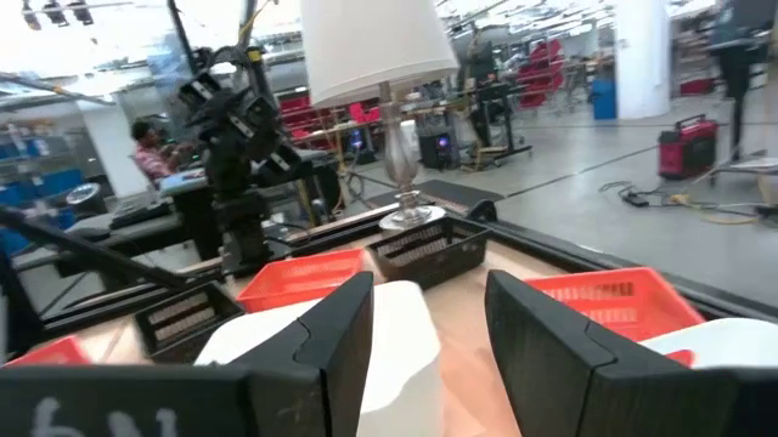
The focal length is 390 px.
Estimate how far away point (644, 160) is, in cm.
379.9
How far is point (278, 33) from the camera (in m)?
3.681
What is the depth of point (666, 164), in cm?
323.9
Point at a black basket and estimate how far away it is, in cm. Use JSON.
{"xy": [441, 254], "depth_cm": 53.4}
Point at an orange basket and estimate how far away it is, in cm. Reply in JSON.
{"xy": [625, 298], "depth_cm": 37.5}
